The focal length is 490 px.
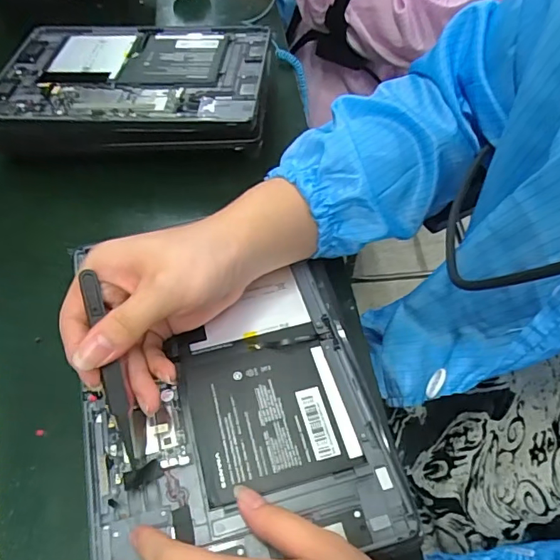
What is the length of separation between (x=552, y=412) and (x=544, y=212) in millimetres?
98

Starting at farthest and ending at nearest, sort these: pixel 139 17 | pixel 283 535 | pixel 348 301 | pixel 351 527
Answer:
pixel 139 17 > pixel 348 301 > pixel 351 527 > pixel 283 535

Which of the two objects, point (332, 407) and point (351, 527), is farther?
point (332, 407)

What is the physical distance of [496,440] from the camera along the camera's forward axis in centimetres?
27.8

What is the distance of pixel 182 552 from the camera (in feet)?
0.685

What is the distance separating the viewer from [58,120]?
0.427 m

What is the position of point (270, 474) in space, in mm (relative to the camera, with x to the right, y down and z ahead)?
(-5, 109, 268)

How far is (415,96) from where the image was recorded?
0.354 metres

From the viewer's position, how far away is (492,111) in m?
0.319

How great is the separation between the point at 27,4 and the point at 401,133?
59.8 cm

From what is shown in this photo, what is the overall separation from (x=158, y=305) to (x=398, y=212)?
0.194m

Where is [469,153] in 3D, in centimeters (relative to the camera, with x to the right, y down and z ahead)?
(13.1, -8.7, 34.8)

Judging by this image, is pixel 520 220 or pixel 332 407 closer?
pixel 520 220

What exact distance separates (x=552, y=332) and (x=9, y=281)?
38.6 centimetres

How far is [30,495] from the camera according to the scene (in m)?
0.289

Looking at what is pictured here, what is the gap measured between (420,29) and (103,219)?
392 mm

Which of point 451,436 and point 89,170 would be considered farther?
point 89,170

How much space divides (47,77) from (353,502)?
1.528ft

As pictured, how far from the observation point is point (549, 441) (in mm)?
236

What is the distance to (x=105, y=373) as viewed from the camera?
0.258 meters

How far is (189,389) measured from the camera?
0.302 metres

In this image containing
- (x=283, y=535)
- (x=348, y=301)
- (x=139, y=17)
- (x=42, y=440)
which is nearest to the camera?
(x=283, y=535)

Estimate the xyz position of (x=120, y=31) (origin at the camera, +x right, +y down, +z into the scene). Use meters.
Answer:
(-0.172, -0.267, 0.527)
